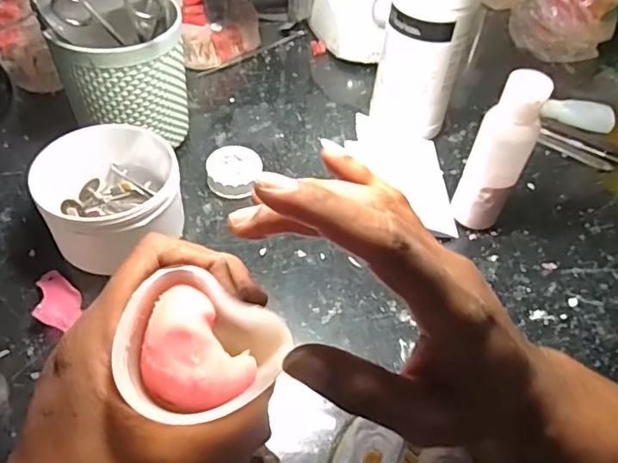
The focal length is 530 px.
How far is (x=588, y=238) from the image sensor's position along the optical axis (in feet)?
1.372

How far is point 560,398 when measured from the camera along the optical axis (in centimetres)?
23.6

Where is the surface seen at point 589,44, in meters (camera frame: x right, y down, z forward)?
(0.305, -0.204, 0.577)

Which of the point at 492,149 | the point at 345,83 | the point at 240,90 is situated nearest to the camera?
the point at 492,149

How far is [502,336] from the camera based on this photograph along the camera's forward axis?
0.702 feet

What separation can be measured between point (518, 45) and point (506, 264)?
12.49 inches

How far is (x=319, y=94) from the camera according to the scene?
52.2cm

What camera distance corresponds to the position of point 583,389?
244mm

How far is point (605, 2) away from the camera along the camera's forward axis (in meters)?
0.541

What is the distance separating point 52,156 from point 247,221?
21.1cm

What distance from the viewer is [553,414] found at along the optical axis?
23.3 cm

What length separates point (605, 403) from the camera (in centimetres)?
24.3

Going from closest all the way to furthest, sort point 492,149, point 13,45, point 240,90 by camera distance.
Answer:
point 492,149
point 13,45
point 240,90

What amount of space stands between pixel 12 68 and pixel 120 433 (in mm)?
393

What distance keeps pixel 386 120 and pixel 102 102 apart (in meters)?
0.240

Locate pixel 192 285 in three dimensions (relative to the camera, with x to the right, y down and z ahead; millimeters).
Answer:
(-47, 22, 214)

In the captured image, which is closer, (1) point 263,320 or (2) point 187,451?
(2) point 187,451

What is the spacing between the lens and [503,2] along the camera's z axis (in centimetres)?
65.8

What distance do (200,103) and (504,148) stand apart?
0.281 m

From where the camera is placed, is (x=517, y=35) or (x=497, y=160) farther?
(x=517, y=35)

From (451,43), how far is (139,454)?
353 mm

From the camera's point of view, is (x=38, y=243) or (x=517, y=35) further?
(x=517, y=35)

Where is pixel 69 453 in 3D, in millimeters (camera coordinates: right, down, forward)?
(-84, 78, 186)
